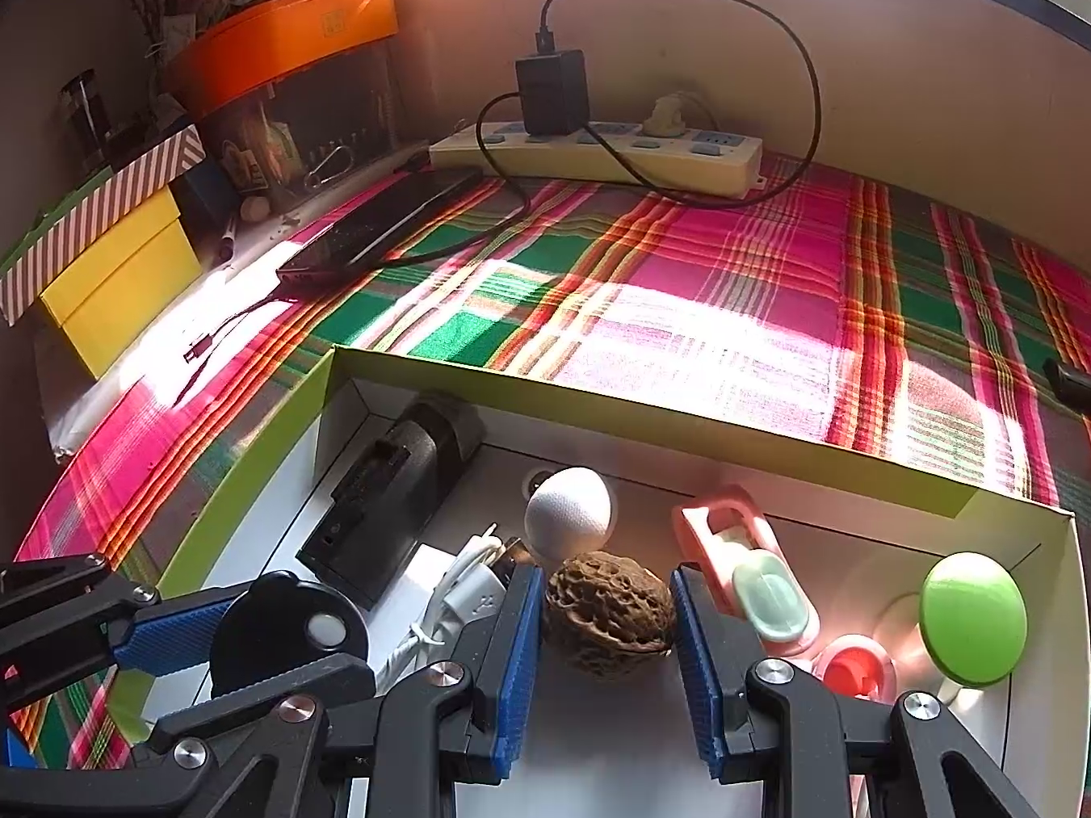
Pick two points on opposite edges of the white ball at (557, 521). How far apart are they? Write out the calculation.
Real span ≈ 2.6 cm
Opposite edges: (524, 538), (611, 494)
Span in the image = √((611 − 524)² + (538 − 494)²) = 97 px
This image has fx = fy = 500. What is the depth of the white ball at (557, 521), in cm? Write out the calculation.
Distance = focal length × real span / span in the image = 500 × 2.6 / 97 = 13.4 cm
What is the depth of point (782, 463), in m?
0.121
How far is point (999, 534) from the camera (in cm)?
10.9
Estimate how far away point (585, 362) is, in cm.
18.8
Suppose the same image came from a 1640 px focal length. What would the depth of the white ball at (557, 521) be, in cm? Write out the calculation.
Distance = focal length × real span / span in the image = 1640 × 2.6 / 97 = 44.0 cm
